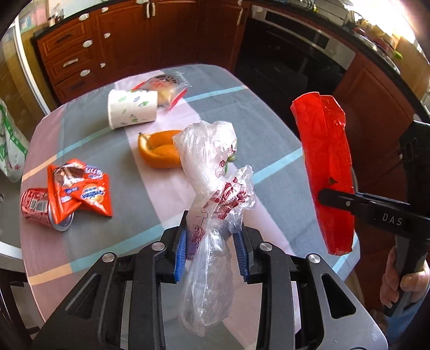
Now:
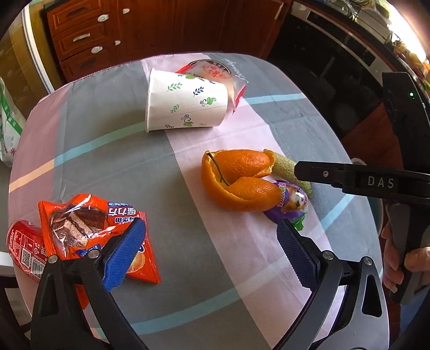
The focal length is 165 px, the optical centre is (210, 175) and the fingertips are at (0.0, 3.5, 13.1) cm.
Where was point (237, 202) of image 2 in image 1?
[155, 158]
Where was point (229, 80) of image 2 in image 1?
[168, 88]
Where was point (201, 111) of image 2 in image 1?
[140, 111]
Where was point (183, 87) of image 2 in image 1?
[127, 98]
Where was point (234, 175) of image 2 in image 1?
[159, 145]
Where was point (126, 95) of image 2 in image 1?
[103, 109]
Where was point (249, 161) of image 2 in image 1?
[171, 136]
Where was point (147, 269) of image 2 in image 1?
[104, 205]
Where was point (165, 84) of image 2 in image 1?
[116, 98]
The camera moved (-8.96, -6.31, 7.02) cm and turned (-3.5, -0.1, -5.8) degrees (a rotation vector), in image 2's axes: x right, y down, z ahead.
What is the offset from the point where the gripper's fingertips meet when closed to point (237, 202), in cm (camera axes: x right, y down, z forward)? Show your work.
In image 1: (155, 158)
Lens distortion: small
With the camera's turn undone = (155, 158) rotated by (3.5, 0.1, 5.8) degrees = (157, 142)
Disparity in x = 157 - 237 = -80 px
Pixels from centre = 157 - 210 = -53 px
Depth = (focal length · move right - pixels from centre · move ahead) / disparity = (165 · (-8.96) - (-53) · 7.02) / (-80) = (-1478.4 - (-372.06)) / (-80) = -1106.34 / (-80) = 13.8 cm
Right of the camera = (x - centre x) · depth / focal length = (237 - 210) · 13.8 / 165 = 2.3 cm
Down from the camera = (y - centre y) · depth / focal length = (202 - 175) · 13.8 / 165 = 2.3 cm
From the fingertips = (right, down, depth) - fingertips = (2.3, 2.3, 13.8) - (0.0, 3.5, 13.1) = (2.3, -1.2, 0.7) cm
Is that point where the fingertips would close? maybe
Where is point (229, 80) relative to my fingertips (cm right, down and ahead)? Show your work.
In image 1: (168, 88)
Lens distortion: too large to triangulate
Estimated depth ≈ 20.3 cm
Right of the camera ≈ 2.8 cm
Down from the camera ≈ -13.2 cm
From the fingertips = (right, down, depth) - fingertips = (2.8, -13.2, 20.3) - (0.0, 3.5, 13.1) = (2.8, -16.7, 7.2) cm
Is that point where the fingertips would close? no
